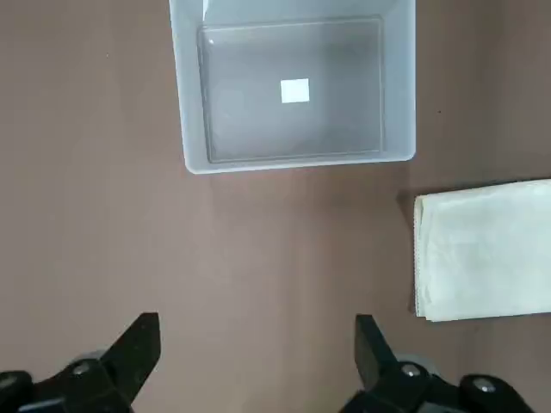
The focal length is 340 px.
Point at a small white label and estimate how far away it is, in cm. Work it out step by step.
Position in the image: (295, 90)
Opposite edges: (281, 91), (308, 90)
Size in the image = √((308 − 281)² + (91 − 90)²) = 27 px
Physical size ≈ 4.5 cm
Distance from the camera = focal length × physical size / size in the image = 340 × 4.5 / 27 = 56.7 cm
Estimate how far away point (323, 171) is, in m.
0.56
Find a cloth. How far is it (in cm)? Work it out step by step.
Position in the image: (483, 240)
Opposite edges: (482, 188), (484, 317)
Size in the image = √((484 − 482)² + (317 − 188)²) = 129 px
Physical size ≈ 22.7 cm
Distance from the camera = focal length × physical size / size in the image = 340 × 22.7 / 129 = 59.8 cm
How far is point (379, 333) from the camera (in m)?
0.12
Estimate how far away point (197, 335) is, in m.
0.61
